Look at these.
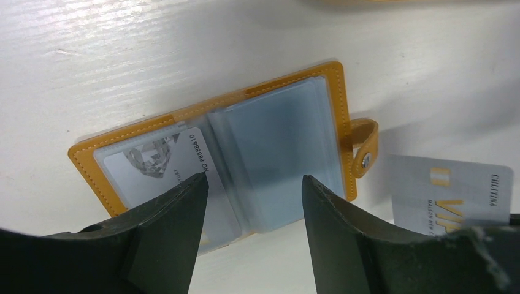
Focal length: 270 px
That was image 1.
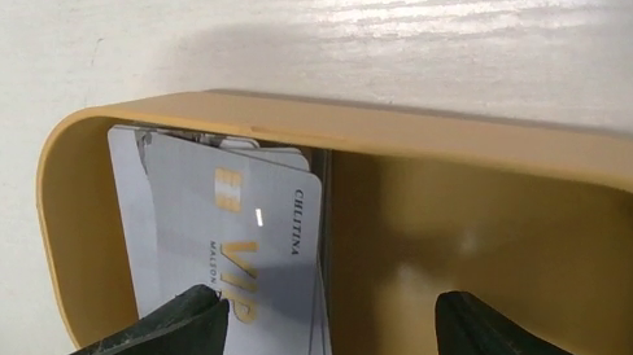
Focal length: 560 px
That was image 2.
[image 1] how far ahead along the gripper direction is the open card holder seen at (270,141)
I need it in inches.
~0.8in.

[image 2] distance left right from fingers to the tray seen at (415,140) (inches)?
0.7in right.

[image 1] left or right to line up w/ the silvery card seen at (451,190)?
Right.

